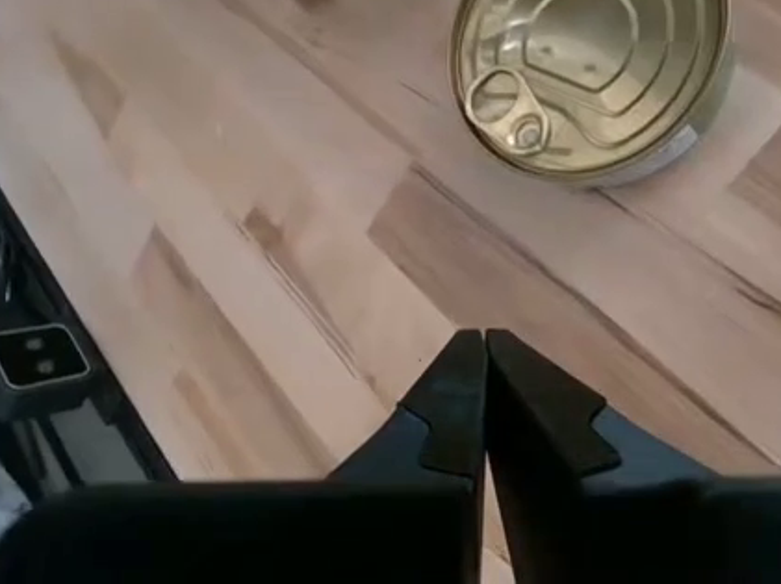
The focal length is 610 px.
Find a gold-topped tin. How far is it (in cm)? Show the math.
Pixel: (592, 43)
Endpoints: (449, 52), (728, 52)
Size in the image = 728 − 449 = 279 px
Physical size ≈ 8.5 cm
Depth = focal length × physical size / size in the image = 610 × 8.5 / 279 = 18.6 cm
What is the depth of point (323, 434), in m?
0.273
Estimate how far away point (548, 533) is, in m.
0.067
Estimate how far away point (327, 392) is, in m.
0.272
